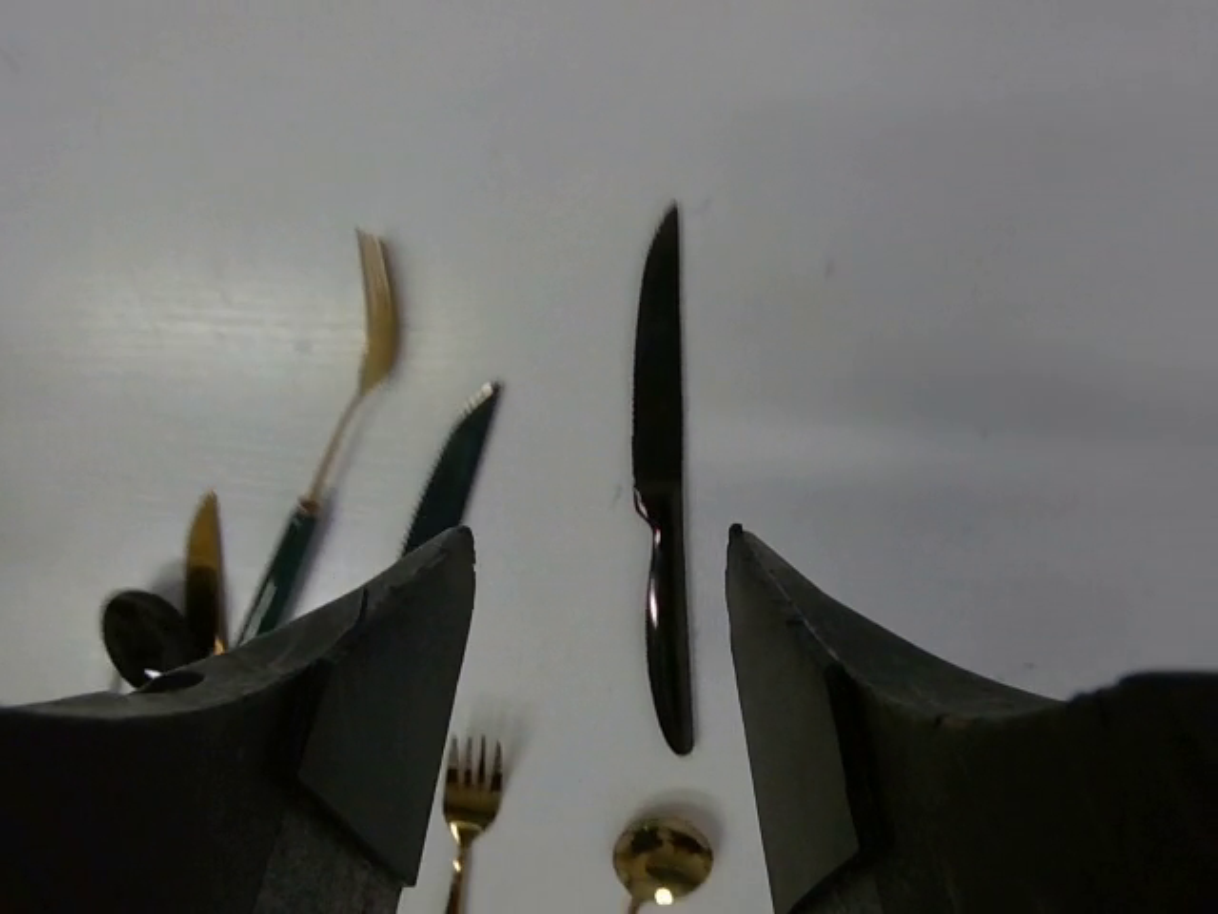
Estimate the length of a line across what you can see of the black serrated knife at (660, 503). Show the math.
True size ≈ 19.8 cm
Endpoints: (653, 241), (667, 740)
Apparent size = sqrt((667 - 653)^2 + (740 - 241)^2) = 499 px
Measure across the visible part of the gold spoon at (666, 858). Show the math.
True size ≈ 4.0 cm
Endpoints: (617, 874), (708, 846)
Apparent size = sqrt((708 - 617)^2 + (874 - 846)^2) = 95 px
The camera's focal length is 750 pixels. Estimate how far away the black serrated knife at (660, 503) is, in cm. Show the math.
Depth = focal length * true size / apparent size = 750 * 19.8 / 499 = 29.8 cm
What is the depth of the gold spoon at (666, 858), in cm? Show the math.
Depth = focal length * true size / apparent size = 750 * 4.0 / 95 = 31.6 cm
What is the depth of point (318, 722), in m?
0.07
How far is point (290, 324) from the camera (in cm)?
28.3
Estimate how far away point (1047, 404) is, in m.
0.29
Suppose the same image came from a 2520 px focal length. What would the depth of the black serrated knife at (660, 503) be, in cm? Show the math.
Depth = focal length * true size / apparent size = 2520 * 19.8 / 499 = 100.0 cm
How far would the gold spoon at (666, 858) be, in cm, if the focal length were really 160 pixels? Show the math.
Depth = focal length * true size / apparent size = 160 * 4.0 / 95 = 6.7 cm
